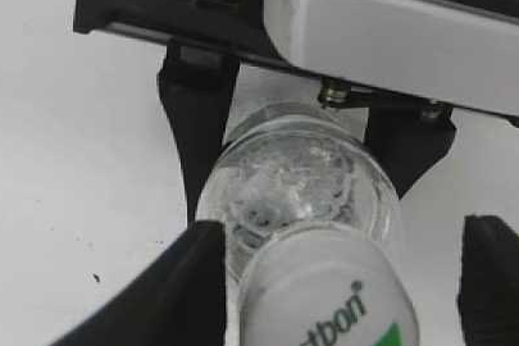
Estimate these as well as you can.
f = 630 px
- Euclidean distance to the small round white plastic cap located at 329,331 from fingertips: 1.4 centimetres
